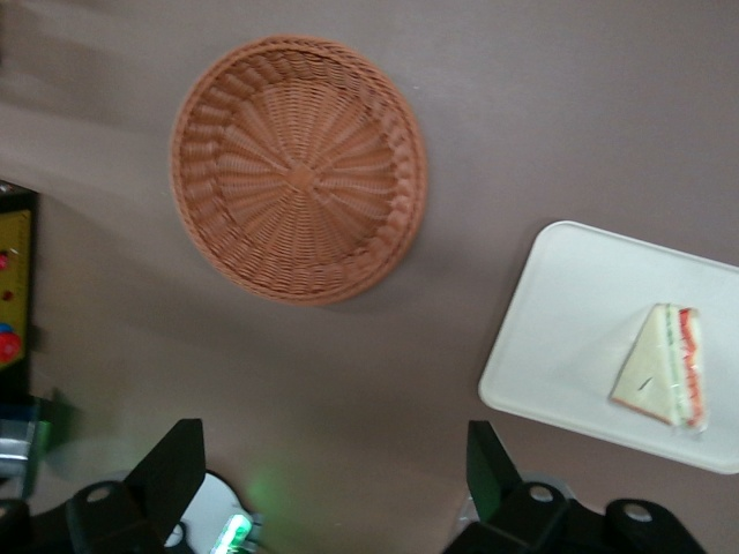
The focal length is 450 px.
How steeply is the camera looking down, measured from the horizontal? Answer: Roughly 72°.
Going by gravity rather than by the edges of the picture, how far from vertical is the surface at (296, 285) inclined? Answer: Roughly 38°.
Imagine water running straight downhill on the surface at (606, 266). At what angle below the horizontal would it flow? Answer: Roughly 0°.
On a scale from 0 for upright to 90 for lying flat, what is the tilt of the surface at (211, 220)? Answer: Roughly 35°.
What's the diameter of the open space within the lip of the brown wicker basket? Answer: Roughly 274 mm.
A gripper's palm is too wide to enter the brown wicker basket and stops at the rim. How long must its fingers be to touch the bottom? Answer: Roughly 48 mm.
